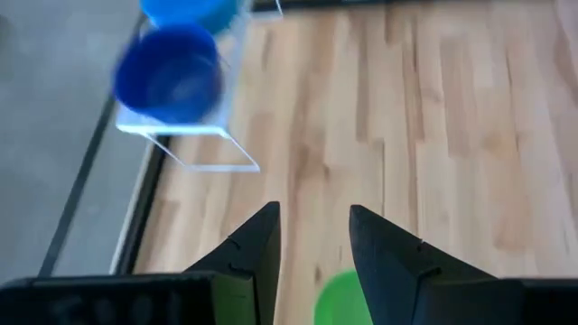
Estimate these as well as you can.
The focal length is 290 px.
Estimate the width of the blue mini bowl at (x=167, y=78): is it below 24 cm?
A) No B) Yes
Answer:
B
Going by the photo, to move the green mini bowl at (x=341, y=305) to where the white rack at (x=135, y=123) is, would you go right or left?
A) left B) right
Answer:
A
To get to the blue mini bowl at (x=167, y=78) in this view, which way must the green mini bowl at (x=341, y=305) slide, left or right?
A) right B) left
Answer:
B
If the green mini bowl at (x=341, y=305) were slid to the white rack at (x=135, y=123), which way would it move in the image, down or up?
A) down B) up
Answer:
B
In this photo, which way must the green mini bowl at (x=341, y=305) travel vertically to reach the blue mini bowl at (x=167, y=78): up or down?
A) up B) down
Answer:
A
